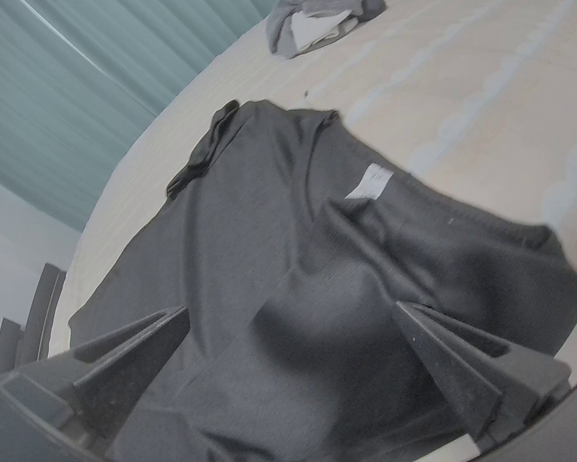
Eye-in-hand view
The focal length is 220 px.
| distance from camera to the surface at [193, 87] | 726 millimeters |
| the surface at [462, 292] vs the surface at [334, 56] nearer camera | The surface at [462, 292] |
| viewer distance to the surface at [268, 338] | 126 millimeters |
| real distance the surface at [144, 333] to the surface at [193, 87] | 950 millimeters |
| the surface at [289, 154] depth from viewpoint | 181 millimeters |
| closer: the surface at [144, 333] or the surface at [330, 184] | The surface at [144, 333] |
| range the surface at [289, 154] to the surface at [268, 338] | 140 millimeters |
| measured distance the surface at [462, 292] to the surface at [330, 184] | 101 millimeters |
